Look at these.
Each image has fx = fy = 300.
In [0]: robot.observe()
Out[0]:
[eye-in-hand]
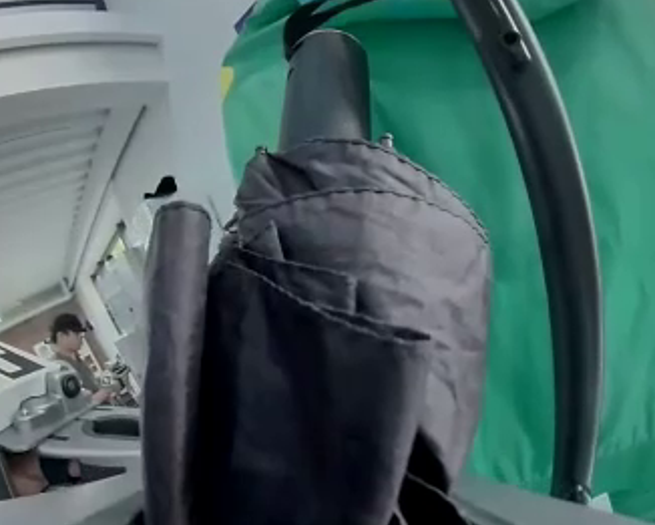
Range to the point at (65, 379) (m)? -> 0.157
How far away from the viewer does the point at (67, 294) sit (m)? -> 3.598
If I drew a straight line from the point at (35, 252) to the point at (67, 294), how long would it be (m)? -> 0.900
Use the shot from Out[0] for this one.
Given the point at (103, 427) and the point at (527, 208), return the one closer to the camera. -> point at (103, 427)
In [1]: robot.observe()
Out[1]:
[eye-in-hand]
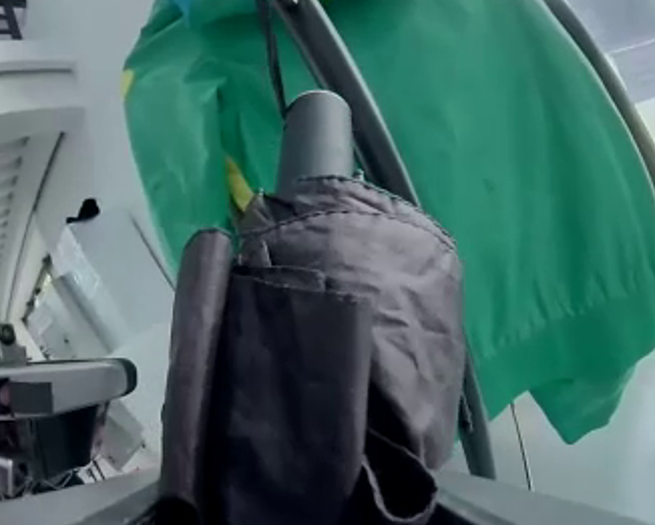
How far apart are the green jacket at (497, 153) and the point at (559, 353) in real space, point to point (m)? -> 0.215
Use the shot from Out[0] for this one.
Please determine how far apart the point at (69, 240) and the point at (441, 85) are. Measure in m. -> 4.841
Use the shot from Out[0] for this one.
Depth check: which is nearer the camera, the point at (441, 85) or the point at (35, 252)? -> point at (441, 85)
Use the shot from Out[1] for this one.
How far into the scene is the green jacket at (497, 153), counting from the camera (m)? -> 0.259
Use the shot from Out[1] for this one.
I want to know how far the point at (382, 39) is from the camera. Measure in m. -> 0.265
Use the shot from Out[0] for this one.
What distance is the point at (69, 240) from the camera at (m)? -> 3.401
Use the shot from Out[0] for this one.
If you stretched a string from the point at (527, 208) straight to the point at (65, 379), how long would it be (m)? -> 0.367
